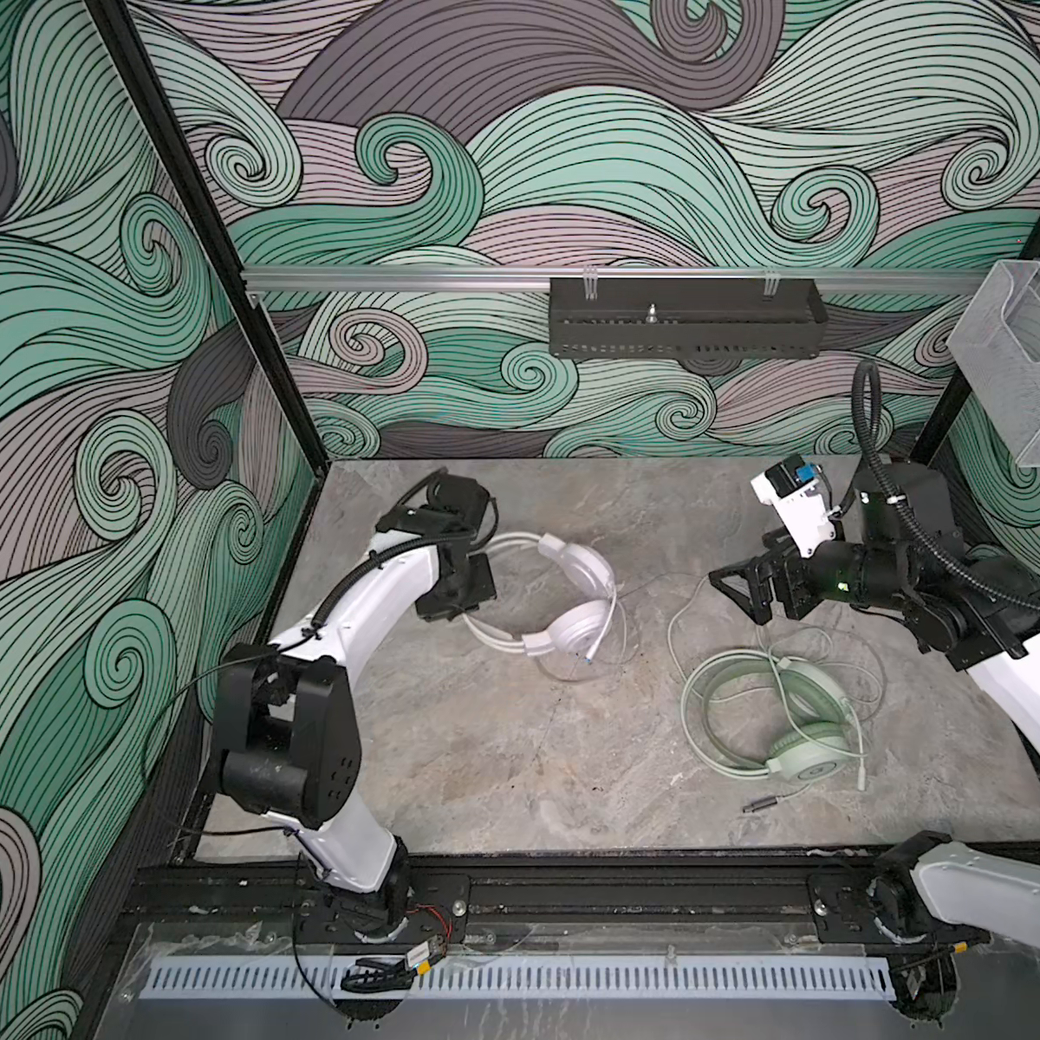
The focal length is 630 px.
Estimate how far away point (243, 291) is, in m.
0.977
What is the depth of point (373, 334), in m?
1.082
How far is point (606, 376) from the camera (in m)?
1.137
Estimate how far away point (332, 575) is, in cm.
108.0
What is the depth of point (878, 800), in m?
0.835
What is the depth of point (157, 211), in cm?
82.7
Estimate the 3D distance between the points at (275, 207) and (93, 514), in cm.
49.5
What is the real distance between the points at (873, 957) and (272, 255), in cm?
124.2
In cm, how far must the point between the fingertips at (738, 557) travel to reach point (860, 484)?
19.6
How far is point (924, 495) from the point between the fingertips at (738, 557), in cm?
23.5
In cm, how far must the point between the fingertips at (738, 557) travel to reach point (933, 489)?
23.8
